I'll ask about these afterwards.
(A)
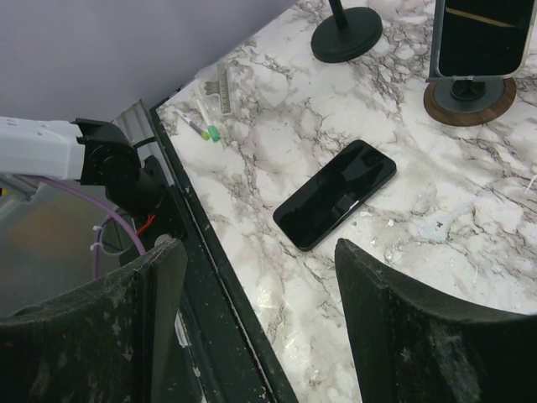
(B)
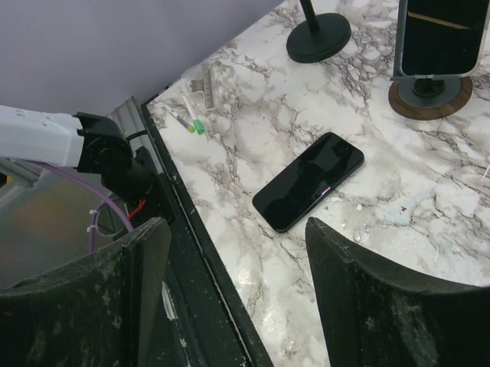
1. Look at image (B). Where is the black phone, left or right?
right
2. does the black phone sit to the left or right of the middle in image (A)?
right
